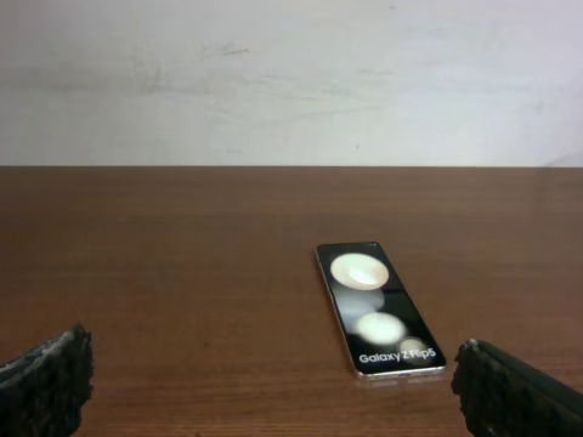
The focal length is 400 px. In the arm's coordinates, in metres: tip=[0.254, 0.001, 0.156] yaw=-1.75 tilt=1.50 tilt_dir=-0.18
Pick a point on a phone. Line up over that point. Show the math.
Phone: pixel (394, 347)
Spot straight below the gripper: below the image
Offset right in the image ≈ 0.088 m
Offset up in the image ≈ 0.153 m
Image right, in the arm's axes = (cos(yaw), sin(yaw)) = (cos(-1.75), sin(-1.75)) = (-0.178, -0.984)
Image up, in the arm's axes = (-sin(yaw), cos(yaw)) = (0.984, -0.178)
Move = offset right × image right + offset up × image up = 0.088 × (-0.178, -0.984) + 0.153 × (0.984, -0.178) = (0.135, -0.114) m
Target = tip + move = (0.254, 0.001) + (0.135, -0.114) = (0.389, -0.113) m
Distance to move = √(0.135² + (-0.114)²) = 0.177 m
Lined up already (within 0.02 m)? 0.177 ≥ 0.02, so no
